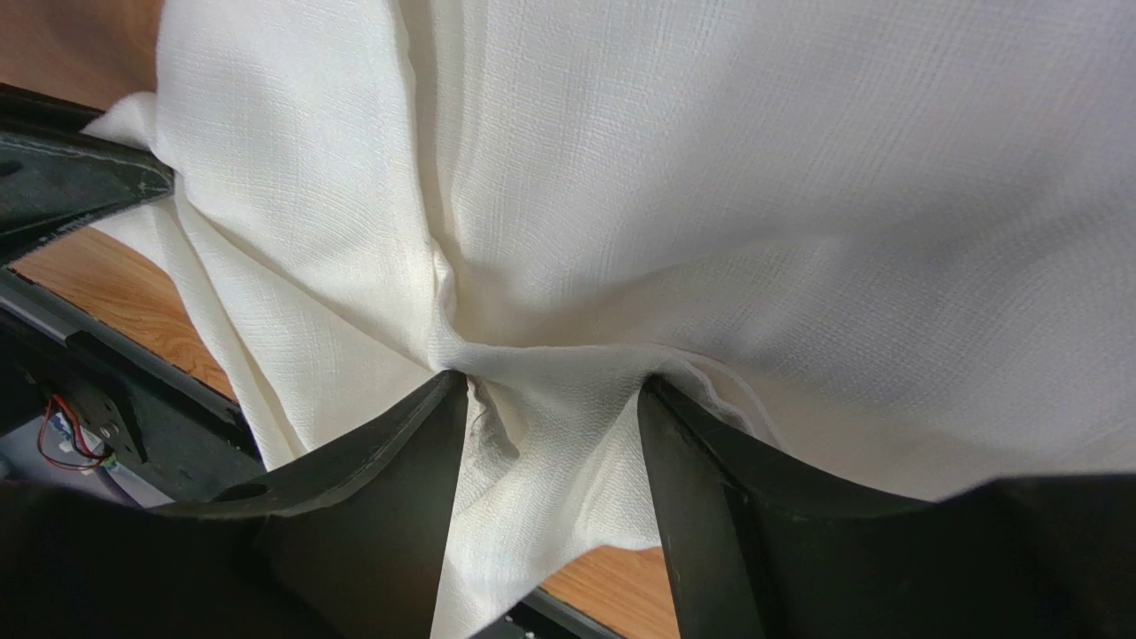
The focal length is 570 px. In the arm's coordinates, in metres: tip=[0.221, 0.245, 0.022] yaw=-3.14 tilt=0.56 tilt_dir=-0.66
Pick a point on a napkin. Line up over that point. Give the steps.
Napkin: pixel (800, 173)
Going straight down, the gripper lands at: (558, 383)
Gap right in the picture ≈ 0.048 m
Gap up in the picture ≈ 0.060 m
Picture right, in the arm's axes = (cos(yaw), sin(yaw)) = (cos(-3.14), sin(-3.14)) = (-1.000, -0.002)
Picture up, in the arm's axes = (-sin(yaw), cos(yaw)) = (0.002, -1.000)
Move = gap right × picture right + gap up × picture up = 0.048 × (-1.000, -0.002) + 0.060 × (0.002, -1.000) = (-0.048, -0.060) m
New position = tip + move = (0.221, 0.245) + (-0.048, -0.060) = (0.173, 0.185) m
Distance to move = √((-0.048)² + (-0.060)²) = 0.077 m
Lined up before moving (within 0.02 m)? 0.077 ≥ 0.02, so no
